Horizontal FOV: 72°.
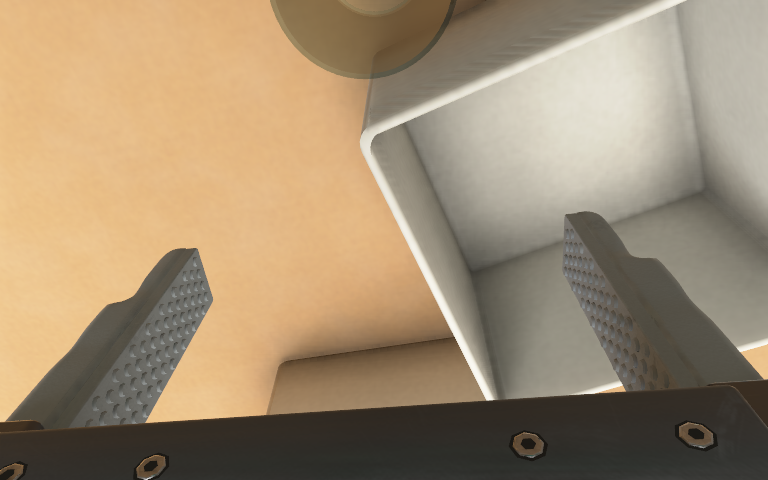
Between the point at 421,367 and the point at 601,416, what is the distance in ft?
1.335

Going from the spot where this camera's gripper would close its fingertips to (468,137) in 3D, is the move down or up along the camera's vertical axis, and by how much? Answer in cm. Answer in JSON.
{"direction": "up", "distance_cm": 8.1}

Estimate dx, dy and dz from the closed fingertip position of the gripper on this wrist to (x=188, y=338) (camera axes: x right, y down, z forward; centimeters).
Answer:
(-5.5, 2.2, -1.2)

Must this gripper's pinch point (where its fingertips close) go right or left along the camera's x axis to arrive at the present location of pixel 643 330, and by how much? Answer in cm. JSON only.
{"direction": "right", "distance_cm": 5.3}

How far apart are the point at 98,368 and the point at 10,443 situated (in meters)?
0.036

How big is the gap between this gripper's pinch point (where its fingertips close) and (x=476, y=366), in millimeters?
160

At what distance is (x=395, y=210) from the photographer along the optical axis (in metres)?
0.250

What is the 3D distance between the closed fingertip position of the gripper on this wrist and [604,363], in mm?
215

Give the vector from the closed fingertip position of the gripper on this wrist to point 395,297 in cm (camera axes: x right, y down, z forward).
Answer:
(1.2, 4.5, 31.0)

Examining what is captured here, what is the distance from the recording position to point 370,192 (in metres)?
0.422

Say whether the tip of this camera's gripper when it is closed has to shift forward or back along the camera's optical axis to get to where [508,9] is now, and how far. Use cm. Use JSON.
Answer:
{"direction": "forward", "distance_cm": 13.2}

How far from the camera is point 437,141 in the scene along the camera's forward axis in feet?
1.294

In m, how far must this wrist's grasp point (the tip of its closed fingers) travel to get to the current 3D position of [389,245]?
0.282

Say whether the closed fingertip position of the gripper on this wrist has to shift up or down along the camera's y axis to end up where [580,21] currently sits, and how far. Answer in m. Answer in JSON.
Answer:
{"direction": "up", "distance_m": 0.097}

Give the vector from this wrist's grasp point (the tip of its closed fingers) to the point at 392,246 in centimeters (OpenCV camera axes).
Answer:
(0.8, 0.0, 28.3)

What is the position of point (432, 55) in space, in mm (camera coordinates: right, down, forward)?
(26, -99, 285)

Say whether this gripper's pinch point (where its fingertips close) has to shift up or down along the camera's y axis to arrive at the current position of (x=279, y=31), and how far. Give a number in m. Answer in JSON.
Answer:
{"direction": "up", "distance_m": 0.147}

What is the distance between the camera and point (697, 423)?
0.068 m

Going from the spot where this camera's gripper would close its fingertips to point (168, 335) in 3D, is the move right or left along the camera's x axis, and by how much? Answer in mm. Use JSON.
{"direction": "left", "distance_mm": 56}

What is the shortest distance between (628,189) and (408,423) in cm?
39.1
